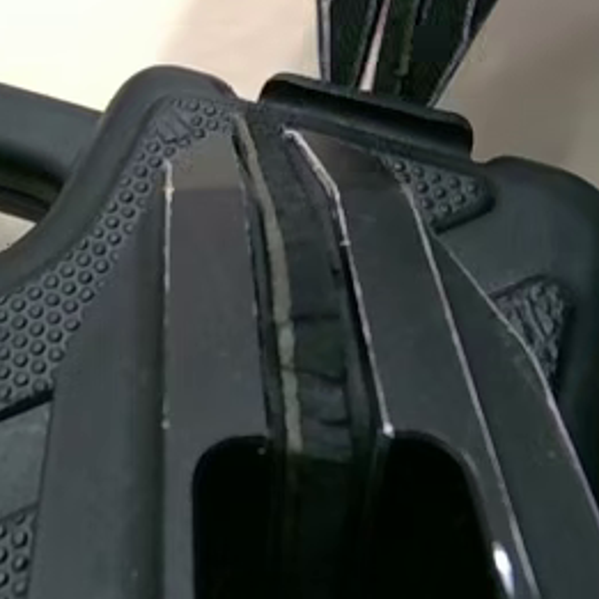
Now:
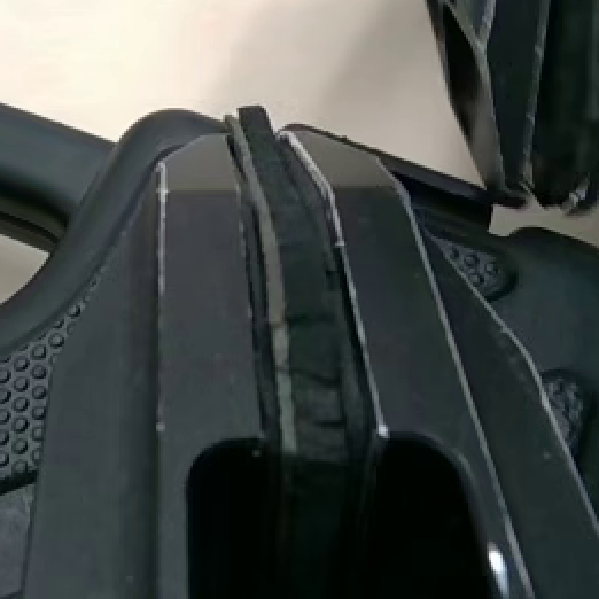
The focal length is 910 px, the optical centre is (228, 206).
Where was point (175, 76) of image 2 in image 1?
hidden
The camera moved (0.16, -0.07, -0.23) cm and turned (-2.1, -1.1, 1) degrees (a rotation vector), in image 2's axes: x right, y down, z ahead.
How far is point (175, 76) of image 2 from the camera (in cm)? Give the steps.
Same point in image 1: hidden, so can't triangulate
Depth ≈ 16.8 cm
